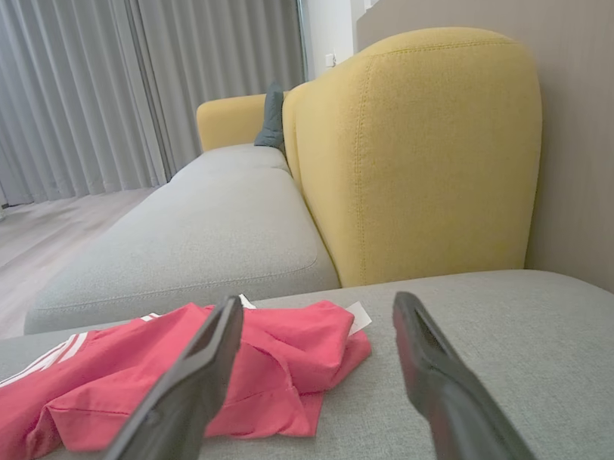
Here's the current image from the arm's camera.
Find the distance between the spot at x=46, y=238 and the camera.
~2.36 metres
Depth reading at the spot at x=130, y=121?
~3.58 metres
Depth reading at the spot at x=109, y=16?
~3.36 metres
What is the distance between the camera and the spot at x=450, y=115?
~0.53 metres
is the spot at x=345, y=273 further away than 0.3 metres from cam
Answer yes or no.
Yes
